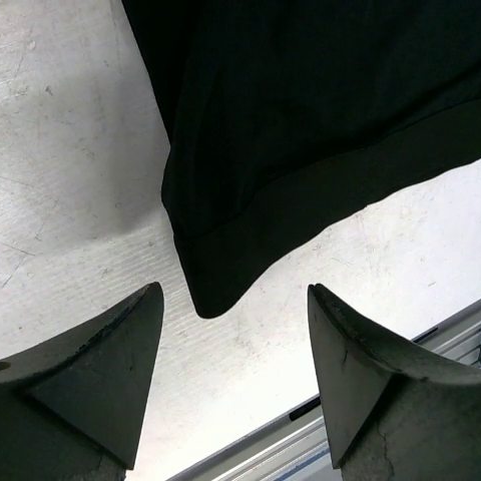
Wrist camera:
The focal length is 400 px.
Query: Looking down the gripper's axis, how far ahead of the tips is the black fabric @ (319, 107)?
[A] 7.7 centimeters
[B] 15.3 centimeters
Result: [A]
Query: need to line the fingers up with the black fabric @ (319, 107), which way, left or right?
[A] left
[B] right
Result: [B]
